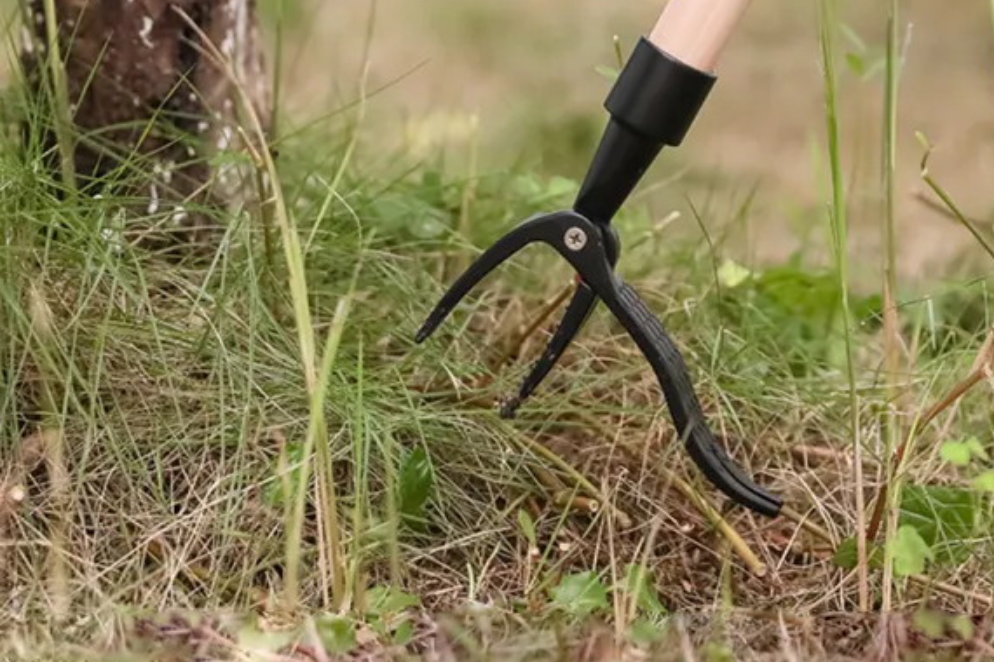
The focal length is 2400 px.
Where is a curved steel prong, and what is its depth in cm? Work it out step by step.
Location: (660, 363)
Edge pixels: (562, 213), (771, 516)
Apparent size = √((771 − 562)² + (516 − 213)²) = 368 px
Real size ≈ 14.5 cm
Distance from the camera = focal length × real size / apparent size = 2400 × 14.5 / 368 = 94.6 cm
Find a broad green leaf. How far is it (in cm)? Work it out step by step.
Location: (940, 518)
Edge pixels: (904, 486), (970, 547)
Apparent size = √((970 − 904)² + (547 − 486)²) = 90 px
Real size ≈ 3.6 cm
Distance from the camera = focal length × real size / apparent size = 2400 × 3.6 / 90 = 96.0 cm
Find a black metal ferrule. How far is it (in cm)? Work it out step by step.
Location: (640, 126)
Edge pixels: (590, 218), (679, 60)
Apparent size = √((679 − 590)² + (218 − 60)²) = 181 px
Real size ≈ 7.1 cm
Distance from the camera = focal length × real size / apparent size = 2400 × 7.1 / 181 = 94.1 cm
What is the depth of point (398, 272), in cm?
105.6
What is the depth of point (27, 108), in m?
1.028
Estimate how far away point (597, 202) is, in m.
0.947
